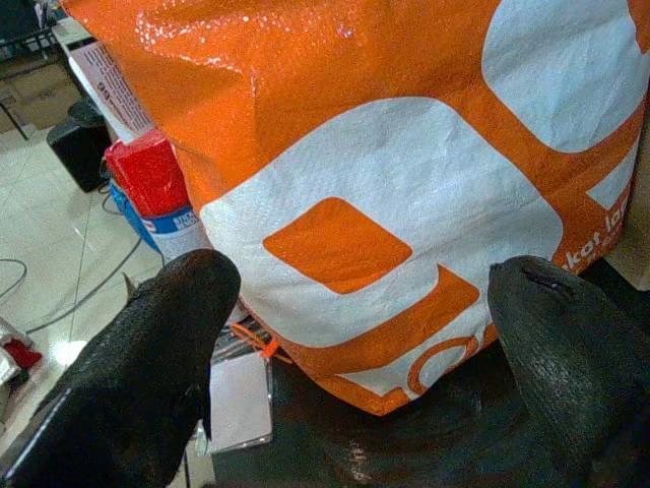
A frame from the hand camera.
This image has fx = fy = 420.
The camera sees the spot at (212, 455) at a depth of 314 mm.
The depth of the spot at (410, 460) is 285 mm.
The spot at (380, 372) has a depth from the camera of 272 mm.
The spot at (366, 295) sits 232 mm from the camera.
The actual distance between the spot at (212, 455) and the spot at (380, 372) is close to 150 mm.
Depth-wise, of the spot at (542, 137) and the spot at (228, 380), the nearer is the spot at (542, 137).
